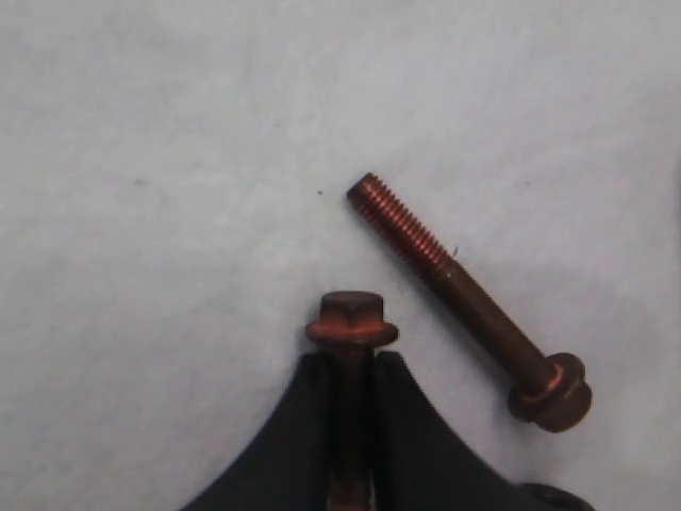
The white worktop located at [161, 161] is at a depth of 4.6 inches.
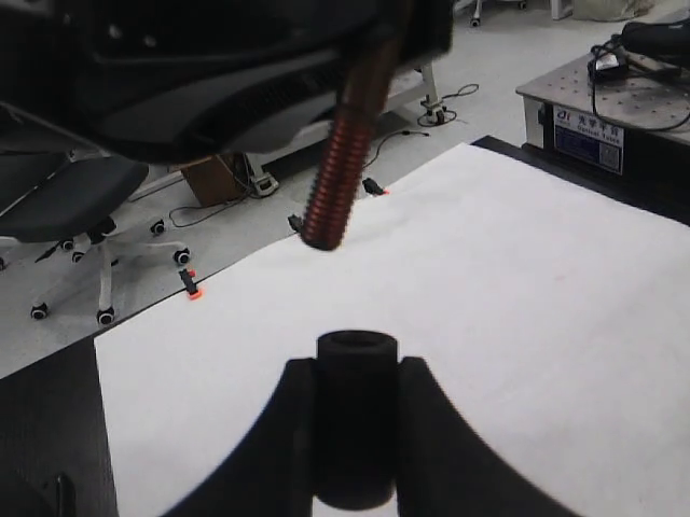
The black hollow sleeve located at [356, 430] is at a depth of 4.2 inches.
